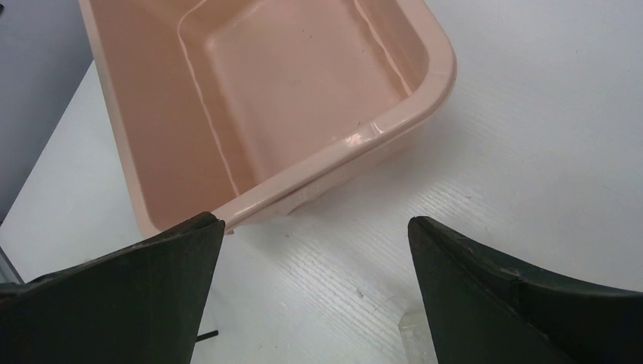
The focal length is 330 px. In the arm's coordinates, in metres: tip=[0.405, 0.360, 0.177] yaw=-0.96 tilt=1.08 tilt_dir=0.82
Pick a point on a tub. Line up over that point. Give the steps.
Tub: pixel (356, 141)
Spot straight below the gripper: (378, 229)
Offset right in the picture ≈ 0.016 m (measured in the arm's xy plane; from this camera angle, the point appears left of the landing spot)
Offset up in the picture ≈ 0.041 m
Picture right, in the arm's axes = (cos(yaw), sin(yaw)) = (cos(-0.96), sin(-0.96)) = (0.574, -0.819)
Picture up, in the arm's axes = (-sin(yaw), cos(yaw)) = (0.819, 0.574)
Move = offset right × picture right + offset up × picture up = 0.016 × (0.574, -0.819) + 0.041 × (0.819, 0.574) = (0.043, 0.010) m
Goal = tip + move = (0.405, 0.360) + (0.043, 0.010) = (0.448, 0.370) m
Length of the move = √(0.043² + 0.010²) = 0.044 m
Lined up already (within 0.02 m)? 0.044 ≥ 0.02, so no
